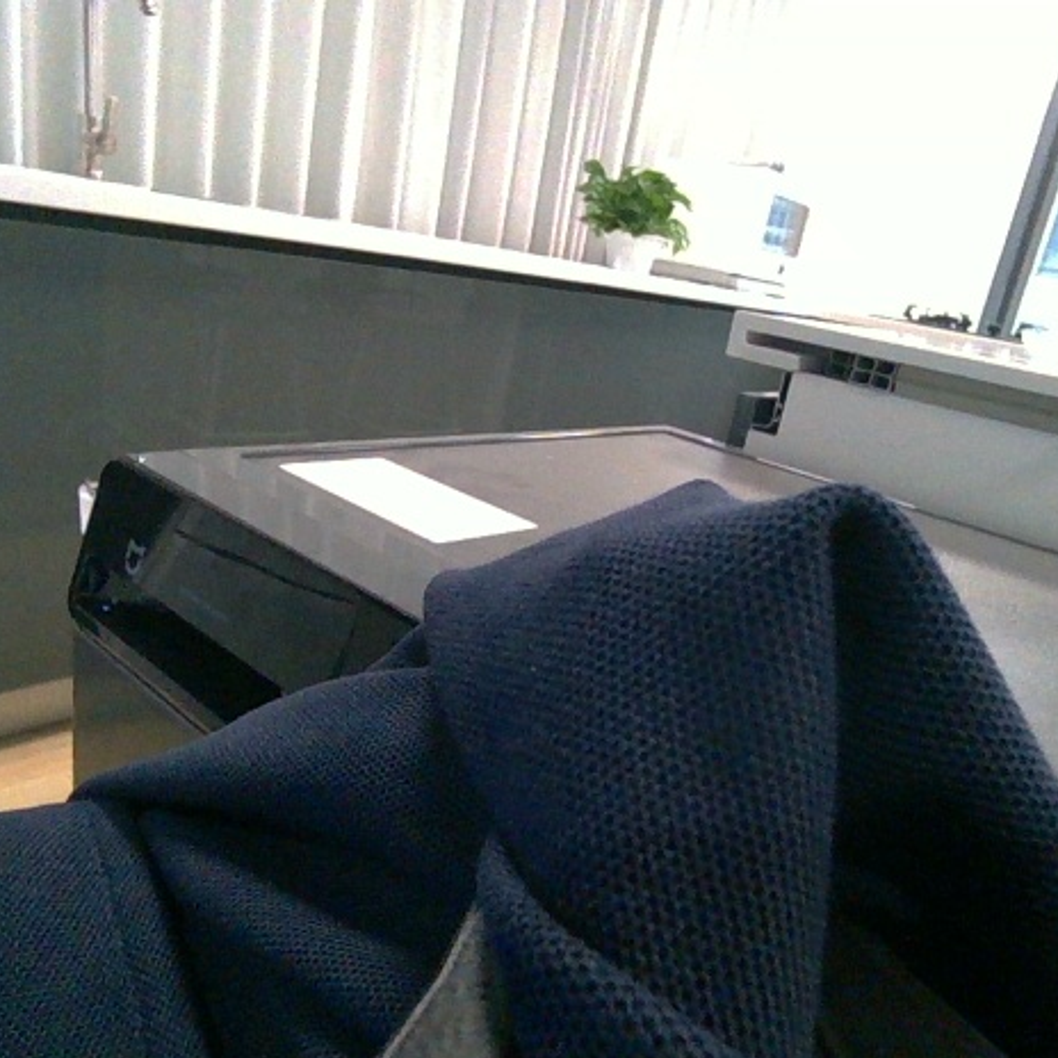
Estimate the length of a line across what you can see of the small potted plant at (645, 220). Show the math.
Physical size ≈ 27.5 cm
Opposite edges: (583, 211), (685, 227)
Size in the image = √((685 − 583)² + (227 − 211)²) = 103 px
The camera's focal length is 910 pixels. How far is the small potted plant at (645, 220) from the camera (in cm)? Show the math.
Distance = focal length × physical size ÷ size in the image = 910 × 27.5 ÷ 103 = 243.0 cm
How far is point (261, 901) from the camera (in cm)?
10.5
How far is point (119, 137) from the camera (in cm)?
158.7
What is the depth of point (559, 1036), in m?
0.059
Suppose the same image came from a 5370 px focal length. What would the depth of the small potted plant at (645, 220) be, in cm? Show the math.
Distance = focal length × physical size ÷ size in the image = 5370 × 27.5 ÷ 103 = 1433.7 cm
